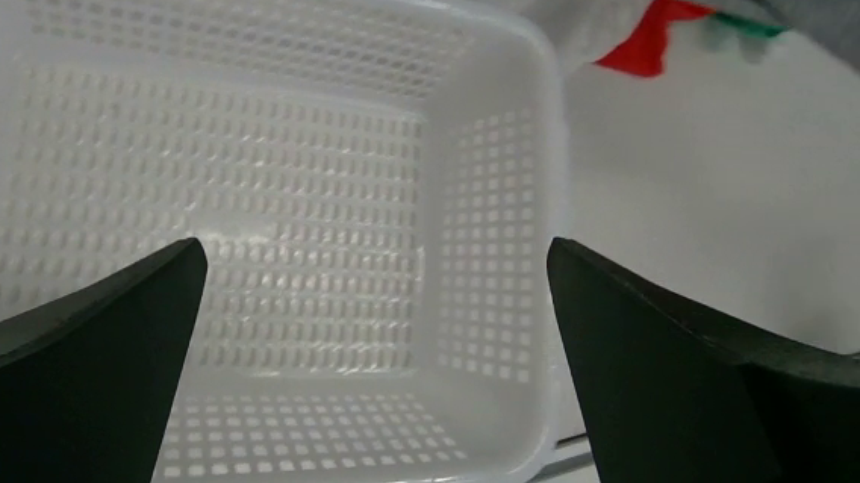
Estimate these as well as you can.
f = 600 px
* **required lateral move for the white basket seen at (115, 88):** left
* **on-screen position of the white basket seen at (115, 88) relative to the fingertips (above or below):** above
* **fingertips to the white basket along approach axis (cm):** 18.9
